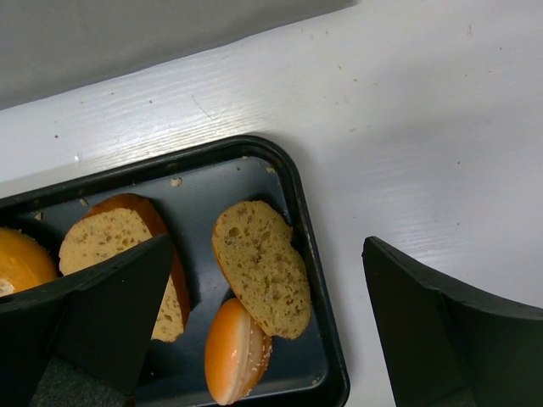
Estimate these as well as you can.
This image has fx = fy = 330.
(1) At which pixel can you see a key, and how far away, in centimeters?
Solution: I can't spot any key.
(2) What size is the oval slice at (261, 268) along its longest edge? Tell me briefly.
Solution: It comes to about 10cm.
